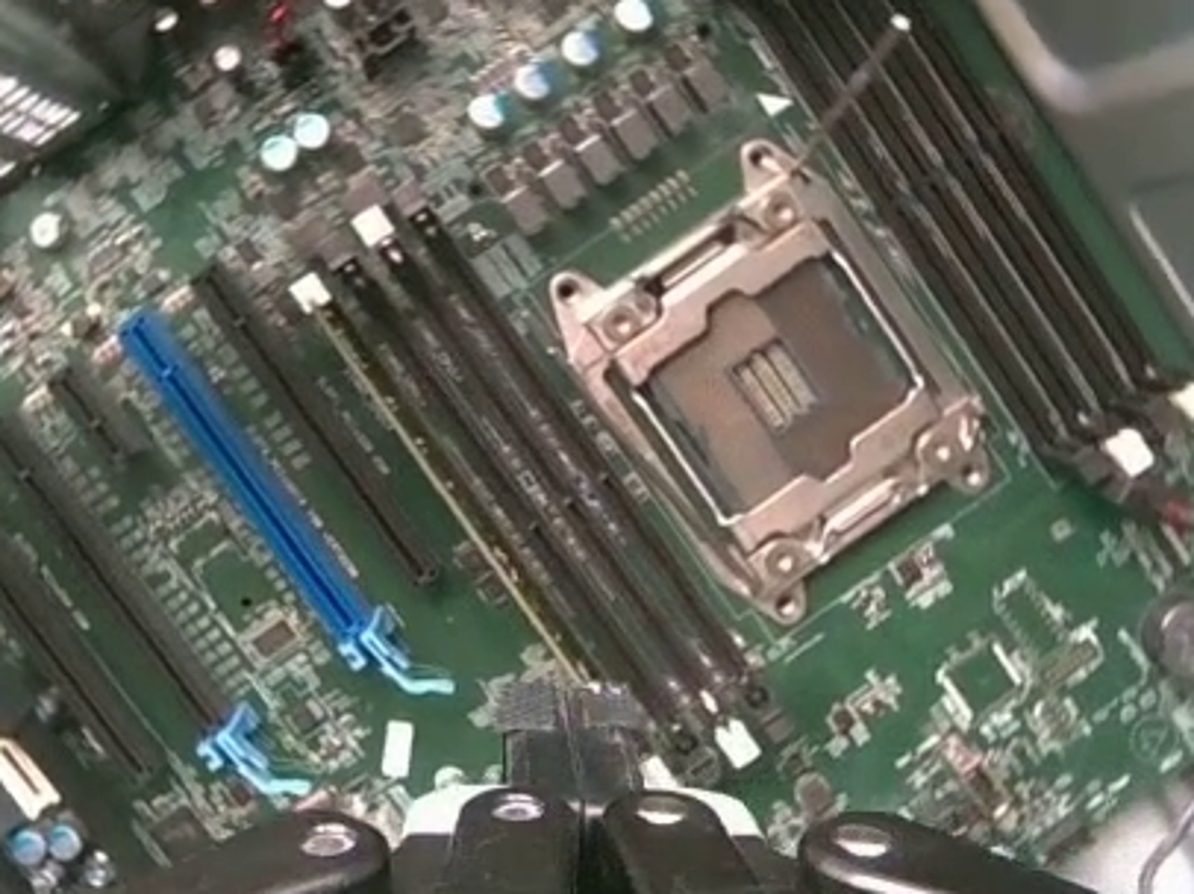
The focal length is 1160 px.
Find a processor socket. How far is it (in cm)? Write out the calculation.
Pixel: (766, 369)
Endpoints: (680, 244), (871, 527)
Apparent span = √((871 − 680)² + (527 − 244)²) = 341 px
Physical span ≈ 8.3 cm
Distance = focal length × physical span / apparent span = 1160 × 8.3 / 341 = 28.2 cm
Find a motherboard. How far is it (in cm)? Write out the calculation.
Pixel: (616, 295)
Endpoints: (33, 885), (1030, 103)
Apparent span = √((1030 − 33)² + (885 − 103)²) = 1267 px
Physical span ≈ 30.7 cm
Distance = focal length × physical span / apparent span = 1160 × 30.7 / 1267 = 28.1 cm
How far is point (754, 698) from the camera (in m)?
0.277
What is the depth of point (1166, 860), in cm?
31.0
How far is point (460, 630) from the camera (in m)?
0.285
